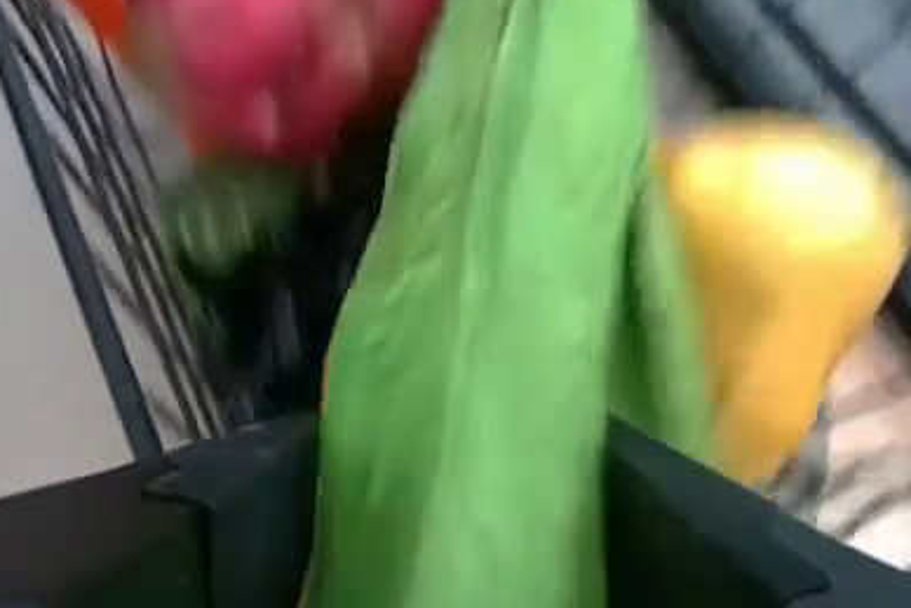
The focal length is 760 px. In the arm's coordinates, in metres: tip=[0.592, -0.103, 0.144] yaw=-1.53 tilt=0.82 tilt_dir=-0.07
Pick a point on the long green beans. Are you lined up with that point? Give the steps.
Long green beans: at (487, 383)
Where the gripper would land if lowered straight down: (440, 465)
Gap right in the picture: about 0.005 m
Gap up in the picture: about 0.009 m
Picture right, in the arm's axes = (cos(yaw), sin(yaw)) = (cos(-1.53), sin(-1.53)) = (0.041, -0.999)
Picture up, in the arm's axes = (-sin(yaw), cos(yaw)) = (0.999, 0.041)
Move = gap right * picture right + gap up * picture up = 0.005 * (0.041, -0.999) + 0.009 * (0.999, 0.041) = (0.009, -0.005) m
New position = tip + move = (0.592, -0.103) + (0.009, -0.005) = (0.601, -0.108) m
Length of the move = sqrt(0.009^2 + (-0.005)^2) = 0.010 m
Lined up (within 0.02 m)? 0.010 < 0.02, so yes
